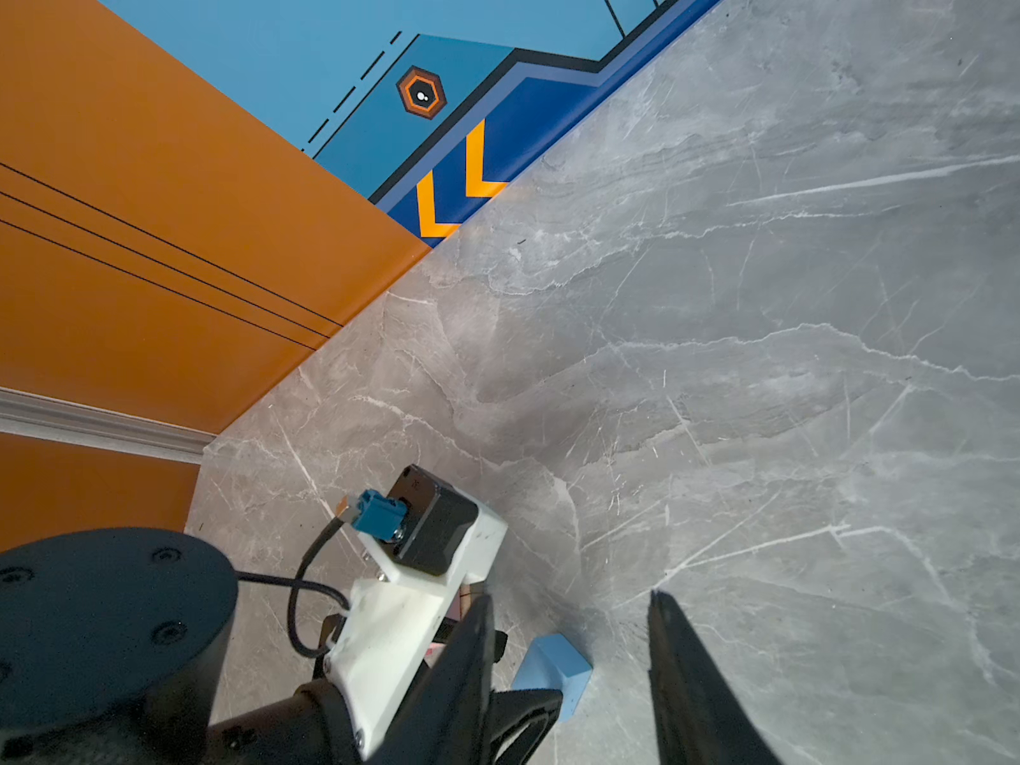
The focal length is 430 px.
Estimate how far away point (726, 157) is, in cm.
32.7
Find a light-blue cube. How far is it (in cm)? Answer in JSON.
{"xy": [556, 665], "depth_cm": 24.2}
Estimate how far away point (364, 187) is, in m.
0.497
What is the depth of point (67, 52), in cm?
35.5
